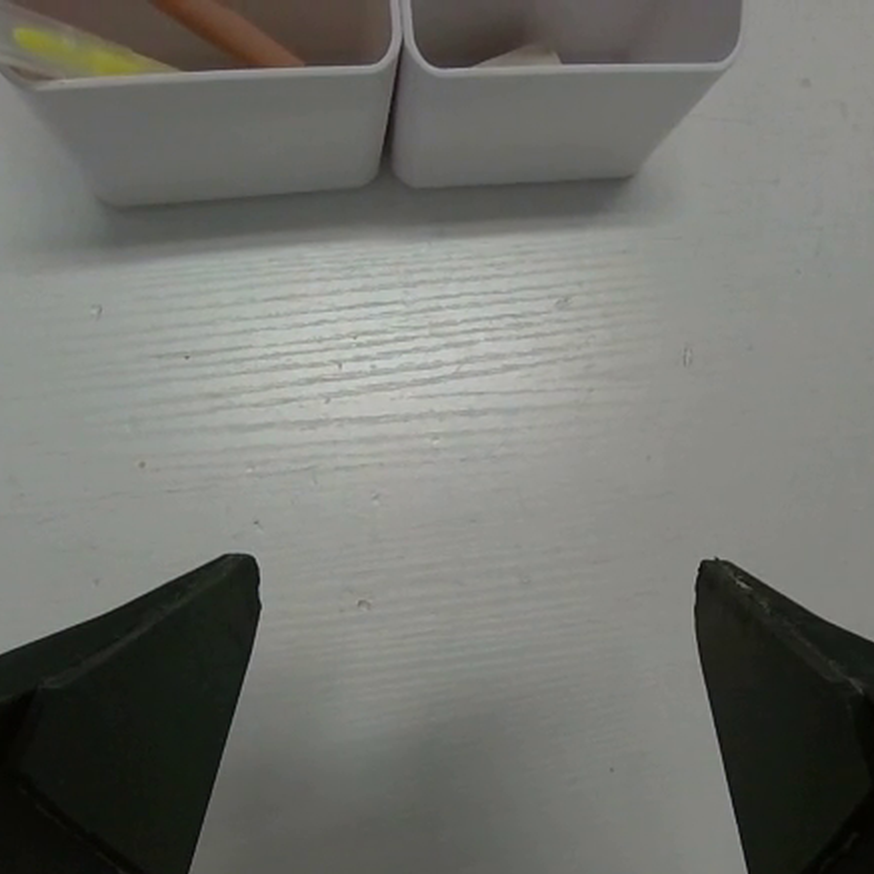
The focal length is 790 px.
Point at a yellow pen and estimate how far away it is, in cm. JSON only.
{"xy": [21, 39], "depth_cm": 17.3}
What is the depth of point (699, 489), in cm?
28.0
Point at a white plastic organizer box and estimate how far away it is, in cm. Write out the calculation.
Location: (589, 119)
Opposite edges: (399, 94), (705, 94)
Size in the image = 705 − 399 = 306 px
Actual size ≈ 8.8 cm
Distance from the camera = focal length × actual size ÷ size in the image = 790 × 8.8 ÷ 306 = 22.7 cm
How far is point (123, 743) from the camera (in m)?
0.098
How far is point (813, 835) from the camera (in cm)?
9.2
